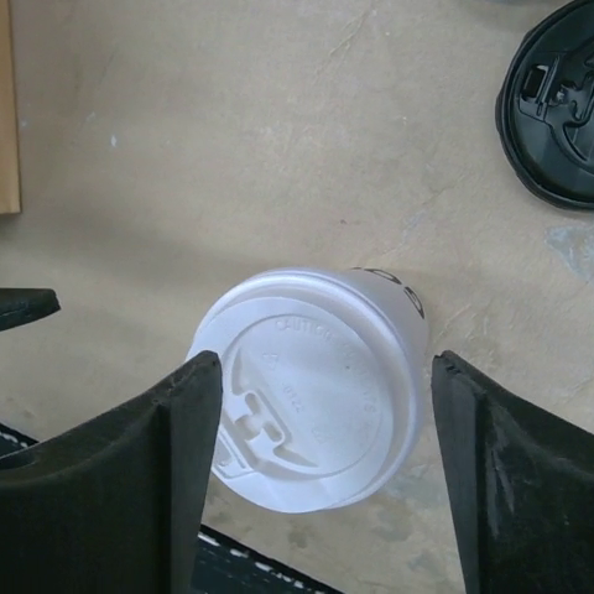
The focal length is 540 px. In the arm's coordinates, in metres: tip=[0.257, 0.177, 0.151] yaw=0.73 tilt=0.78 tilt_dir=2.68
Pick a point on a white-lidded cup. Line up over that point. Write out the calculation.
White-lidded cup: pixel (316, 333)
Where the gripper would land: (354, 339)
Gap right in the image ≈ -0.013 m
Gap up in the image ≈ 0.001 m
Image right, in the arm's axes = (cos(yaw), sin(yaw)) = (cos(0.73), sin(0.73)) = (0.745, 0.667)
Image up, in the arm's axes = (-sin(yaw), cos(yaw)) = (-0.667, 0.745)
Move = gap right · image right + gap up · image up = -0.013 · (0.745, 0.667) + 0.001 · (-0.667, 0.745) = (-0.010, -0.008) m
Goal = tip + move = (0.257, 0.177) + (-0.010, -0.008) = (0.247, 0.169) m
Distance to move = √((-0.010)² + (-0.008)²) = 0.013 m
Lined up already (within 0.02 m)? 0.013 < 0.02, so yes
